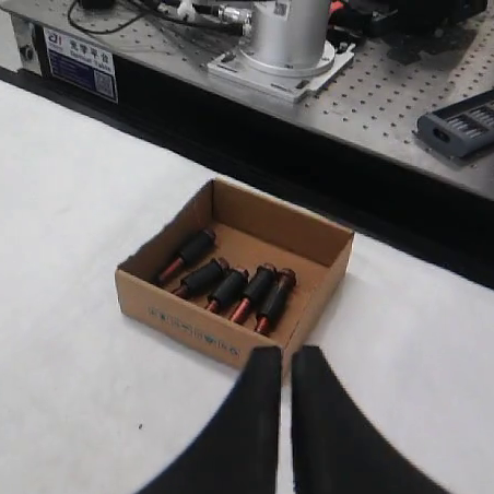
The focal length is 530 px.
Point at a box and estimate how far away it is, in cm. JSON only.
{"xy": [180, 318], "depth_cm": 41.1}
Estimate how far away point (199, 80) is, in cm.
62.2
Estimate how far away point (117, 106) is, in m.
0.695
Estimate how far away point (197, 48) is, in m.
0.672
